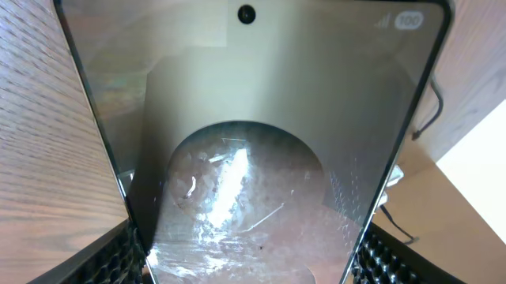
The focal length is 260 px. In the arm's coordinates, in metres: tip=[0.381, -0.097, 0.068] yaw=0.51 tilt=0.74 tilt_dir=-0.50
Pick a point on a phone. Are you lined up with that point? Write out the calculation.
Phone: at (253, 118)
Going straight down, the gripper lands at: (252, 232)
Error right in the image ≈ 0.011 m
Error up in the image ≈ 0.038 m
Image right, in the arm's axes = (cos(yaw), sin(yaw)) = (cos(0.51), sin(0.51)) = (0.873, 0.488)
Image up, in the arm's axes = (-sin(yaw), cos(yaw)) = (-0.488, 0.873)
Move = error right × image right + error up × image up = 0.011 × (0.873, 0.488) + 0.038 × (-0.488, 0.873) = (-0.009, 0.039) m
New position = tip + move = (0.381, -0.097) + (-0.009, 0.039) = (0.372, -0.058) m
Length of the move = √((-0.009)² + 0.039²) = 0.040 m
Lined up (within 0.02 m)? 0.040 ≥ 0.02, so no
